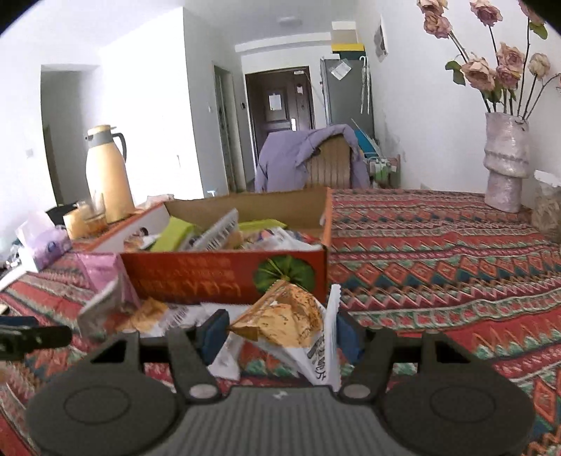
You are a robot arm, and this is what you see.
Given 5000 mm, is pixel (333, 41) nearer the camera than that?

yes

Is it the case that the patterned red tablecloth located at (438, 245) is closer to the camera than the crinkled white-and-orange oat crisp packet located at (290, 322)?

no

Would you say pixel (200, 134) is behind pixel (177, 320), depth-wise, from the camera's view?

yes

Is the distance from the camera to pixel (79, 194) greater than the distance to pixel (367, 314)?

yes

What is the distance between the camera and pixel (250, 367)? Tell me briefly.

The estimated depth of pixel (250, 367) from the camera is 200 mm.

